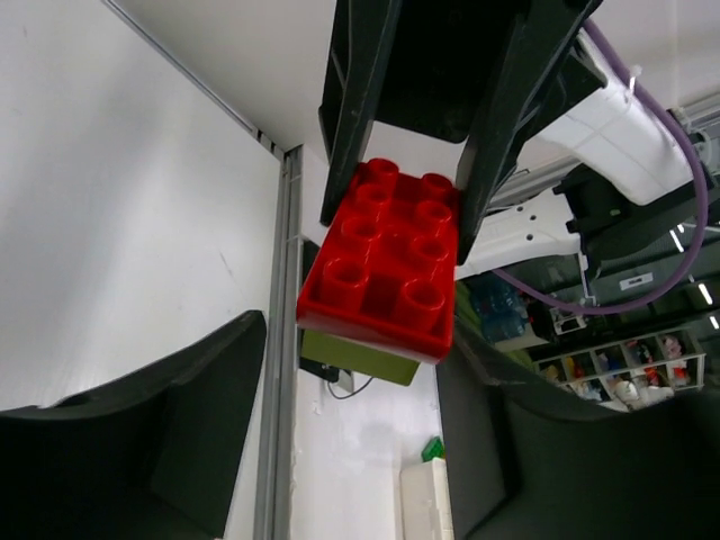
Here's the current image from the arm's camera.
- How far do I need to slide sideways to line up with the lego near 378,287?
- 1.0 cm right
